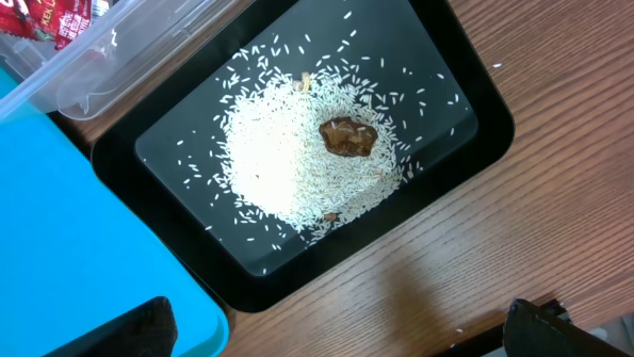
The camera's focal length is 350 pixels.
From the fingertips, the distance to the black tray at pixel <455, 155> comes to 22.9 cm.
